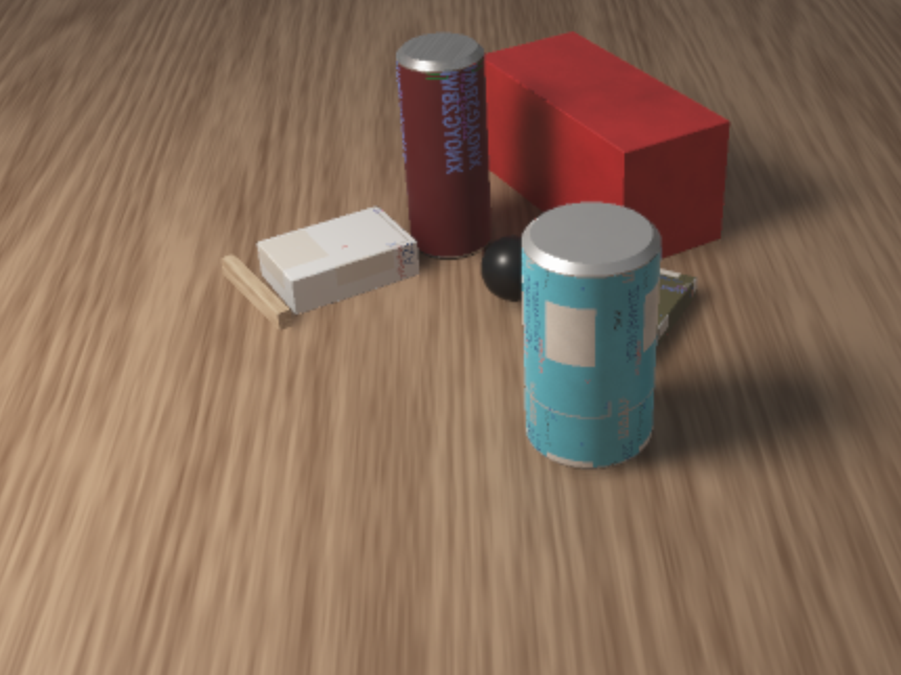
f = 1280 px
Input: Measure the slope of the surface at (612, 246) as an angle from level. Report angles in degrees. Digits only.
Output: 0
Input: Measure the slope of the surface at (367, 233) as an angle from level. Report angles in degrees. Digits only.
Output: 0
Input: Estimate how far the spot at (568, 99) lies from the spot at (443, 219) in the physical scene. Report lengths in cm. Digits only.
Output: 11.2
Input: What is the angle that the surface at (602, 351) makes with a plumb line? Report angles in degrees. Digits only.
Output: 0
